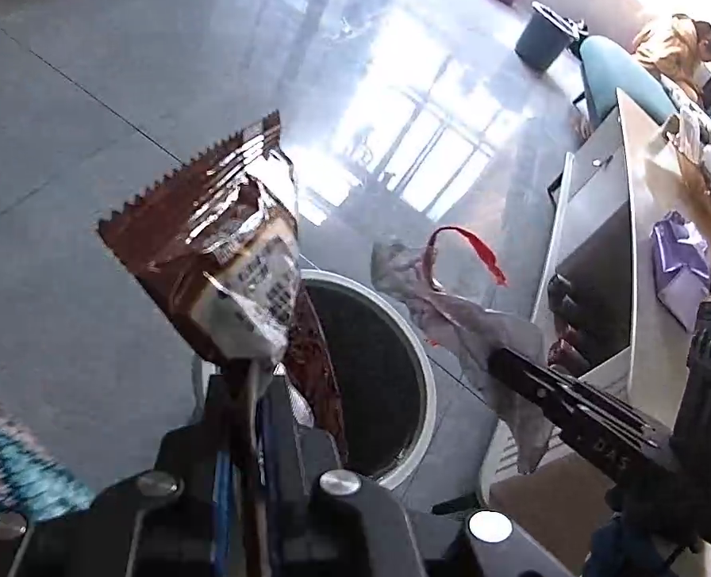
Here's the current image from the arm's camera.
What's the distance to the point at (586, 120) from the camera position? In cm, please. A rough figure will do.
It's 218 cm away.
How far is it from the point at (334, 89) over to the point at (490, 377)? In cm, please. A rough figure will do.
The distance is about 116 cm.
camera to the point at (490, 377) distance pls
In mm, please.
Somewhere near 278 mm.
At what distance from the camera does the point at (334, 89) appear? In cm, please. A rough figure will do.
I'd say 126 cm.
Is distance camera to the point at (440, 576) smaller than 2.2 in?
No.
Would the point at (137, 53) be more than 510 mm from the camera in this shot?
Yes.
